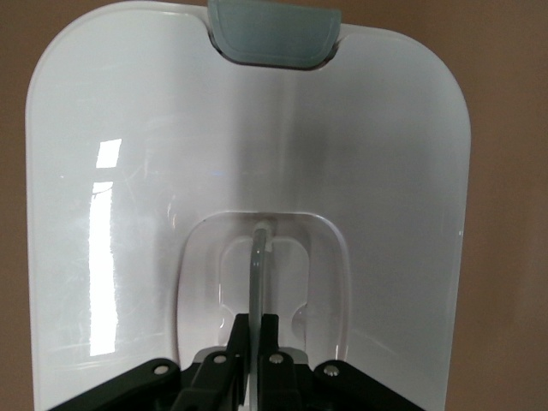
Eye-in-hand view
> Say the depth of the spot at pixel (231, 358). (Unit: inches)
approx. 4.7 in
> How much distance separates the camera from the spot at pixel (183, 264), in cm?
approx. 18.1 cm
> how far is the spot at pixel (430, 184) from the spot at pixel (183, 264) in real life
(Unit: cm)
approx. 14.9 cm
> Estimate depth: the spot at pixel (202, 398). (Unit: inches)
approx. 3.5 in
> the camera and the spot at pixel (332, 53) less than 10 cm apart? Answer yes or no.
no
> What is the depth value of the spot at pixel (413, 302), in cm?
approx. 20.1 cm
